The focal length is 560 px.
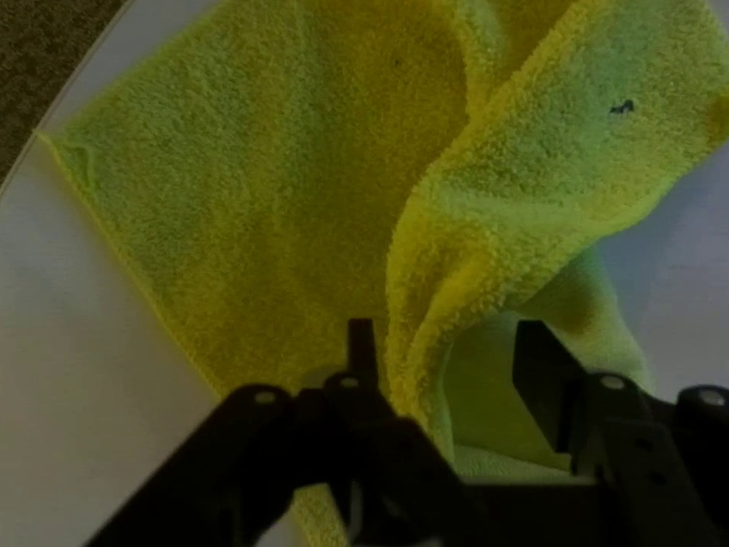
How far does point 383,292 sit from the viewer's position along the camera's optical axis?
8.84 inches

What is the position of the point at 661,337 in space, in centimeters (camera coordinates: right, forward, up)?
(12.0, 22.9, -2.6)

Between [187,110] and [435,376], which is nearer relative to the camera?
[435,376]

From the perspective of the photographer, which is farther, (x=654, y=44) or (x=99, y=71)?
(x=99, y=71)

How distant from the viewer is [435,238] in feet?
0.49

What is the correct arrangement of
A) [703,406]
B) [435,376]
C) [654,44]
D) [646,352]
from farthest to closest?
[646,352] → [654,44] → [435,376] → [703,406]

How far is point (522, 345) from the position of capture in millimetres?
164

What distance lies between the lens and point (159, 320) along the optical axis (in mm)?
235

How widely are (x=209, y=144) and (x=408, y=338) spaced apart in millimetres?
111

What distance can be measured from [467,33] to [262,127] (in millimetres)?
79

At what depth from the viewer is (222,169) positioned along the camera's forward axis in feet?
0.70

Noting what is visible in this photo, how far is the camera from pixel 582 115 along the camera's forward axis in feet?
0.56

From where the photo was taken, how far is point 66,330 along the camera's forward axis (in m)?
0.24

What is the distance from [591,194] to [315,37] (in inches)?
4.25

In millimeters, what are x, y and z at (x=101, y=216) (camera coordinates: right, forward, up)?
(-106, 221, 23)

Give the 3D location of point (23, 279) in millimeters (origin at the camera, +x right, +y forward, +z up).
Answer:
(-145, 232, -2)

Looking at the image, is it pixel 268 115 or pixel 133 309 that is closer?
pixel 268 115

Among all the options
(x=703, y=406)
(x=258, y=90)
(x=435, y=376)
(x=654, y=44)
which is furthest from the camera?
(x=258, y=90)

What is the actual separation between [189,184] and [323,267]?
61 millimetres

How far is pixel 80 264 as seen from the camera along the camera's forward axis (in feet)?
0.75

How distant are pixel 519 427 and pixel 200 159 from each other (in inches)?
6.06

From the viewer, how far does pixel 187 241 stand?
22.3 centimetres
